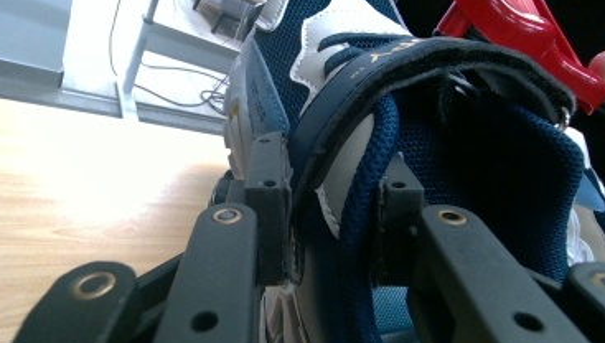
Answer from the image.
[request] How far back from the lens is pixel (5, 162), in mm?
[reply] Around 333 millimeters.
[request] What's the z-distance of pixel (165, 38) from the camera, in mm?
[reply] I'd estimate 1646 millimeters.
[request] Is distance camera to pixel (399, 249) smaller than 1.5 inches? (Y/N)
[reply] N
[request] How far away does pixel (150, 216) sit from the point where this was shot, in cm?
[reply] It's 37.1 centimeters away.
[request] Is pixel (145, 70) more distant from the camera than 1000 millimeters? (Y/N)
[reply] Y
